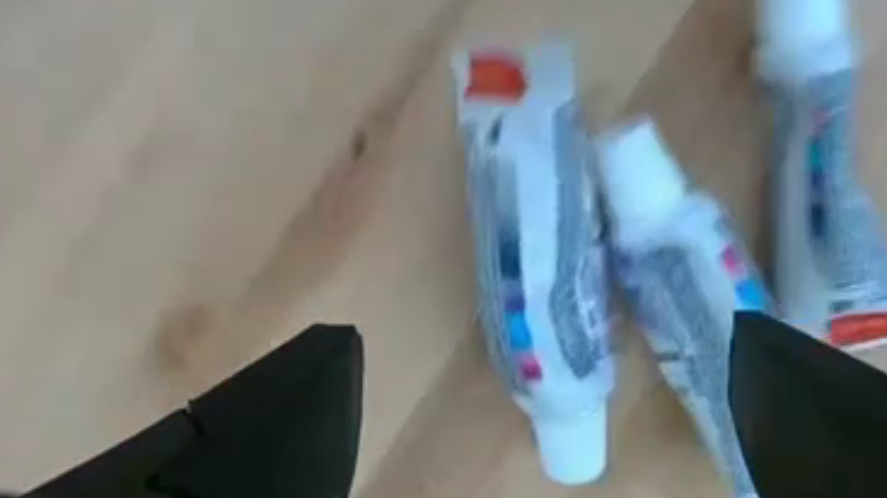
**Is the x-value of the white toothpaste tube at pixel [542, 274] larger than that of the small white tube at pixel [687, 269] in the image? Return JSON.**
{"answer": "no"}

**Taking max over x of the image's centre point and the small white tube at pixel [687, 269], which would be picked, the centre or the object? Return JSON.**
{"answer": "the object"}

